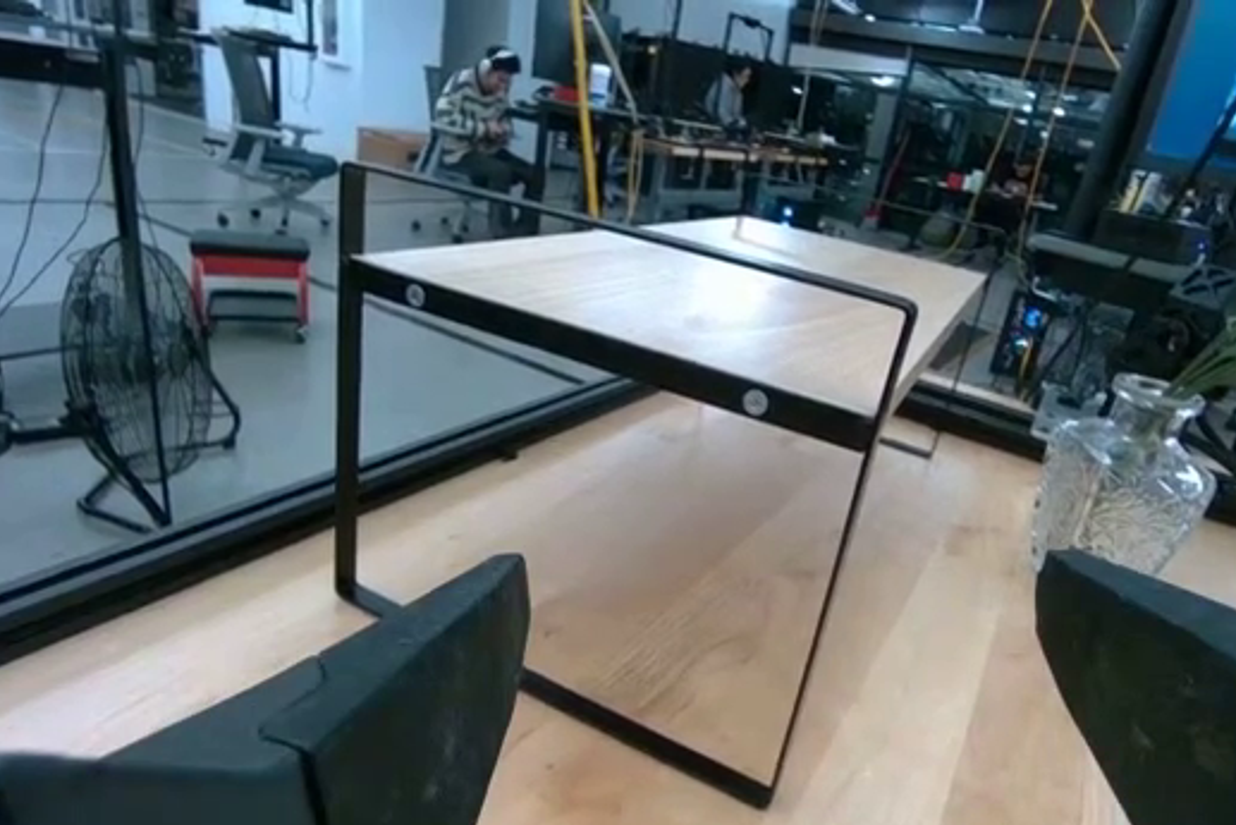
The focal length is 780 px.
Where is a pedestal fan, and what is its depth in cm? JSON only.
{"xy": [142, 386], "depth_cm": 164.4}
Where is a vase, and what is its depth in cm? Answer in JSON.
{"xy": [1124, 491], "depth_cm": 40.3}
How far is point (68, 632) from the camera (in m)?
0.287
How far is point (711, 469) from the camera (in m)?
0.520
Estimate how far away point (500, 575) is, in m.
0.097
